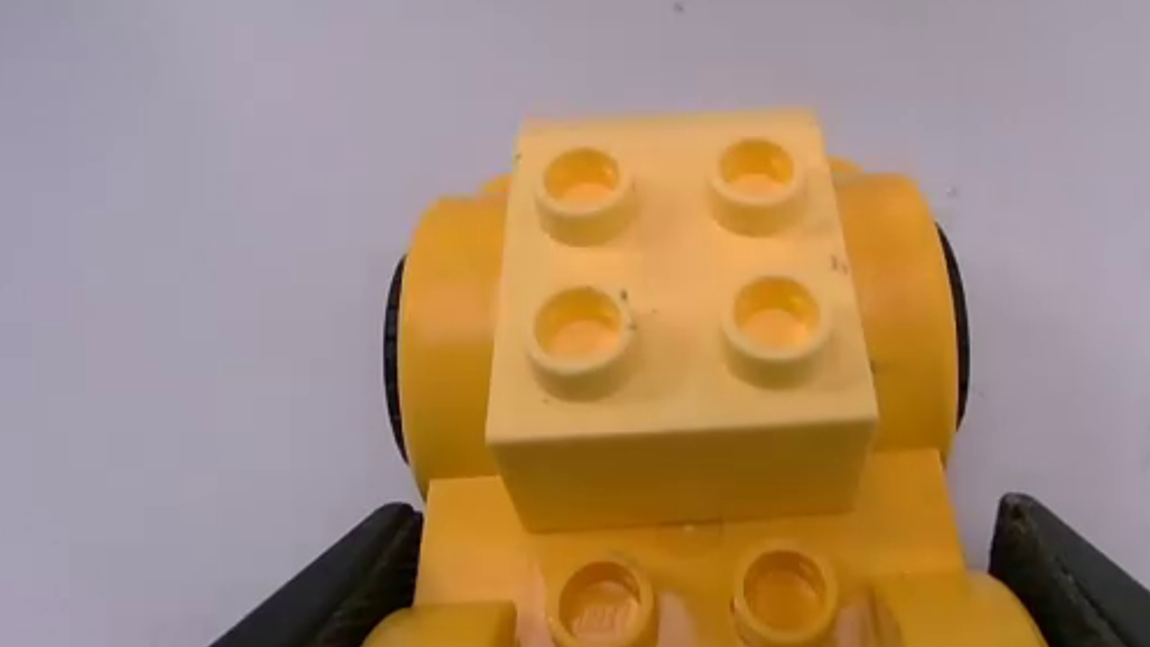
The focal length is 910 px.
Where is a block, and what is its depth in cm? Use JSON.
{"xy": [684, 377], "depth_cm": 7.4}
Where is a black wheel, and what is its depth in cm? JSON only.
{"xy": [391, 308], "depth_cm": 9.6}
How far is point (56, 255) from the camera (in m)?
0.137
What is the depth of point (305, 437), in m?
0.117
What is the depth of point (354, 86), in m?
0.159
